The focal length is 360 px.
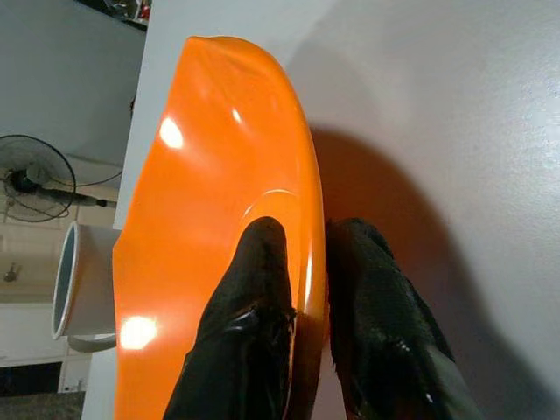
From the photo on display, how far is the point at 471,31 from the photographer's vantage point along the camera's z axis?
4.21 inches

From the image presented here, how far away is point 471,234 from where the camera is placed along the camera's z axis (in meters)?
0.098

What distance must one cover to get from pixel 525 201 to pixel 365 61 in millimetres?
87

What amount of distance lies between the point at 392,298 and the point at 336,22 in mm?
148

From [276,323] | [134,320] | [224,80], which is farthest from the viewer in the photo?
[134,320]

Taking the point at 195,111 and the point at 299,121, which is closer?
the point at 299,121

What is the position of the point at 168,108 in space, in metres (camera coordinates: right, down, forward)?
(-0.064, -0.057, 0.205)

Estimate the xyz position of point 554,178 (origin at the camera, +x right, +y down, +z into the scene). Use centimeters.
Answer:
(6.6, -0.7, 8.4)

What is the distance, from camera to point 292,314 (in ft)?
0.223

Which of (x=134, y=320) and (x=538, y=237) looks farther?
(x=134, y=320)

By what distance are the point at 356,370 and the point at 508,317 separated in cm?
5.1

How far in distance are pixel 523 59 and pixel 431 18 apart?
38 millimetres

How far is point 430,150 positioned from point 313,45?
4.01 inches

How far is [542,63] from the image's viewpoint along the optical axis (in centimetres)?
9.0

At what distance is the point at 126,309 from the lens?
0.750 feet

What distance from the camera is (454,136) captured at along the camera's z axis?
107 mm

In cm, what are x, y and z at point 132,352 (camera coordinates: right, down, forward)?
(-9.0, 9.0, 21.7)

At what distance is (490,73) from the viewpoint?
0.100 metres

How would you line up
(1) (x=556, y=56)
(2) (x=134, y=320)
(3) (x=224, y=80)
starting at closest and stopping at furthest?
(1) (x=556, y=56), (3) (x=224, y=80), (2) (x=134, y=320)

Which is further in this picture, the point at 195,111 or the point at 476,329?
the point at 195,111

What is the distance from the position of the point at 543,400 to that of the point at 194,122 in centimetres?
18.4

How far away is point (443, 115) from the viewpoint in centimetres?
11.1

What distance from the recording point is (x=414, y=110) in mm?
121
